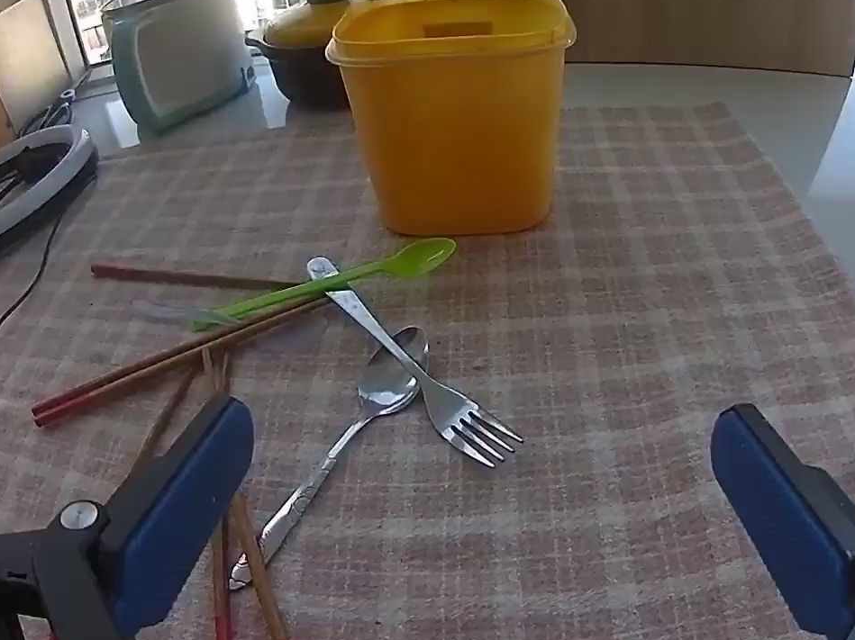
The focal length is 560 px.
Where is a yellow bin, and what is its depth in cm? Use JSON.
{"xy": [450, 78], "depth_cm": 29.1}
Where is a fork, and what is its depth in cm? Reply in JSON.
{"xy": [460, 420], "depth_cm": 26.4}
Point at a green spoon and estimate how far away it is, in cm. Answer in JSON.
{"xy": [420, 257], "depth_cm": 32.5}
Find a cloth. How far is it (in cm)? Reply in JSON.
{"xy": [575, 611], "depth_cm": 18.7}
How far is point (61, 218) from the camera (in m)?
0.424
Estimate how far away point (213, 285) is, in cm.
34.8
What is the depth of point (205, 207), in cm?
42.2
